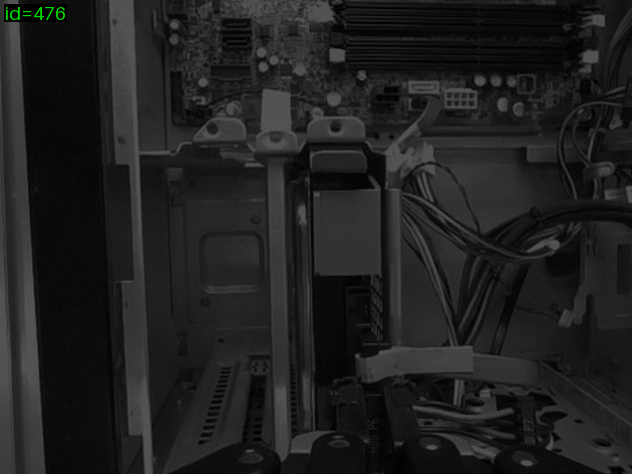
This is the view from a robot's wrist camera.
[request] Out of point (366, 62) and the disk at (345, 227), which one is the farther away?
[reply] point (366, 62)
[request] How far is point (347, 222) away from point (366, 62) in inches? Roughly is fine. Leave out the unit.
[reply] 6
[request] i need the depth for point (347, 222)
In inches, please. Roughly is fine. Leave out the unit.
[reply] 6
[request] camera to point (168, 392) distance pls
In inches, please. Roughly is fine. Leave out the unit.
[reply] 11
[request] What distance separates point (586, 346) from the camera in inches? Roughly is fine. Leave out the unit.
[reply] 13
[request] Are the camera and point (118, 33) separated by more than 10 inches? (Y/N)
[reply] N
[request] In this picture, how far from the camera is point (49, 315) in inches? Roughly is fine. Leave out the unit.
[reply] 6
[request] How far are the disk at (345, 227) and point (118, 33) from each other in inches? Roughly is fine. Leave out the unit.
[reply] 3
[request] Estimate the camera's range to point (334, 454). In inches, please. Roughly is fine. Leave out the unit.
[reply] 4
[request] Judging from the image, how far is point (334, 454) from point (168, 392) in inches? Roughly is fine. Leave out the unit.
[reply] 7
